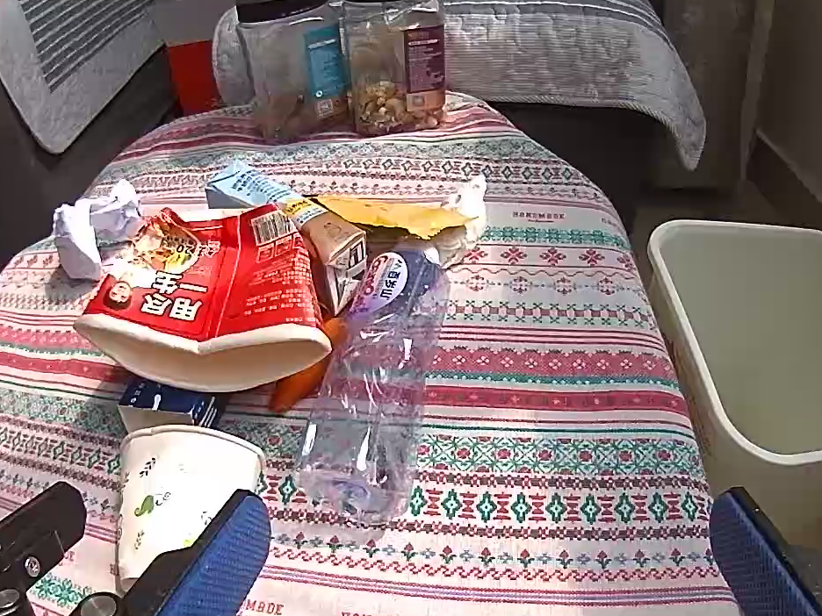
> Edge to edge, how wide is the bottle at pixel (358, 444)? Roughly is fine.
Roughly 5 cm
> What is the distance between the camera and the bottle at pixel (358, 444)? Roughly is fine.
Roughly 24 cm
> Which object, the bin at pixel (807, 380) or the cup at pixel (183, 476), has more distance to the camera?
The bin
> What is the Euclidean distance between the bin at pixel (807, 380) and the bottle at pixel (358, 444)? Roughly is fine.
Roughly 45 cm
